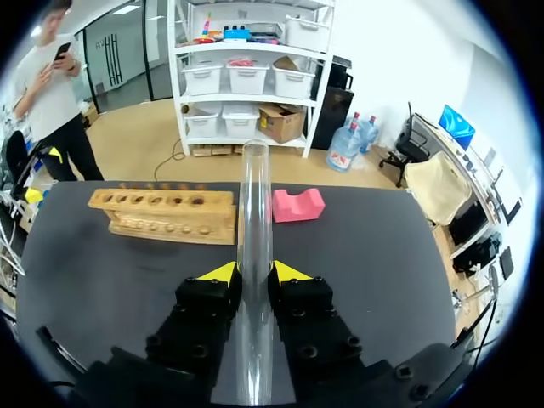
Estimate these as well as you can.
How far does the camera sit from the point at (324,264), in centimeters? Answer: 26.1 centimeters
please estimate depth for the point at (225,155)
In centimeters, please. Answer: 161.2 centimeters
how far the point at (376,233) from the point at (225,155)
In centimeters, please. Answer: 149.2 centimeters
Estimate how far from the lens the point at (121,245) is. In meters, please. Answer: 0.238 meters
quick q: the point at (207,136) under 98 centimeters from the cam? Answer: No
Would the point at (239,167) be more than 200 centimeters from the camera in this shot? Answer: No
